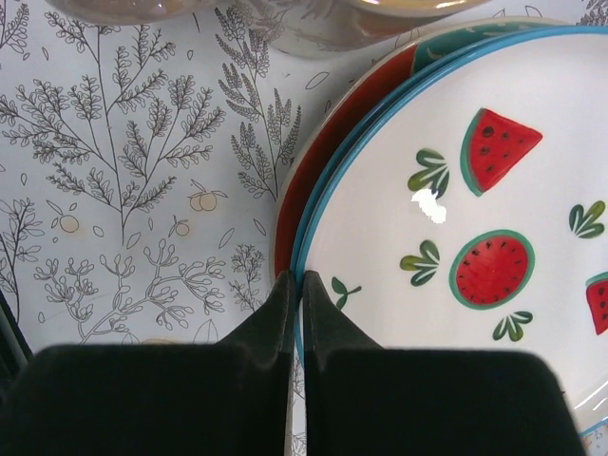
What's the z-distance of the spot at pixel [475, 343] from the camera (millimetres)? ~186 mm
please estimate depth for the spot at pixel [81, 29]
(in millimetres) ~157 mm
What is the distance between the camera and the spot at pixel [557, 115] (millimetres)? ~153 mm
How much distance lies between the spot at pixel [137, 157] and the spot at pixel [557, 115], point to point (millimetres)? ~187 mm
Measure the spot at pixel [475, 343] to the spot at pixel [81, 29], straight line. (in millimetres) ~232 mm
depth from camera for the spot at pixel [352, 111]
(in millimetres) ~156 mm
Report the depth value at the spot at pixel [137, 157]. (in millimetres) ~178 mm
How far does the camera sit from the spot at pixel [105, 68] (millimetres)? ~163 mm
